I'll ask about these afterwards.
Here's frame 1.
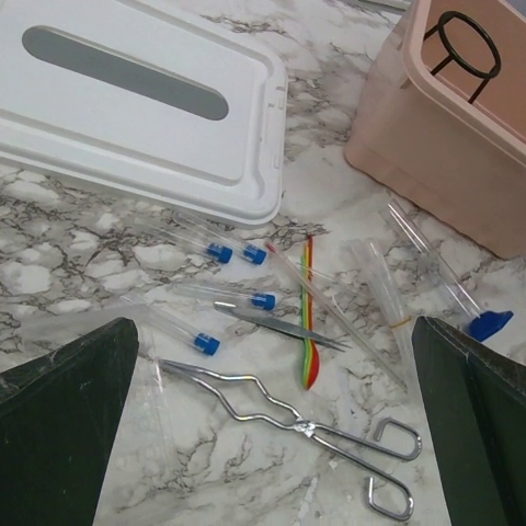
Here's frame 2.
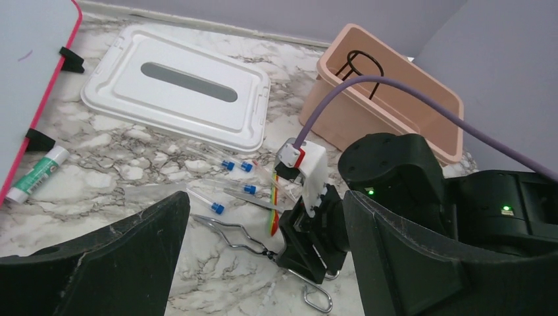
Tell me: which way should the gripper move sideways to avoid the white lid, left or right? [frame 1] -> right
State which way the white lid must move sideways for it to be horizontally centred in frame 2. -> right
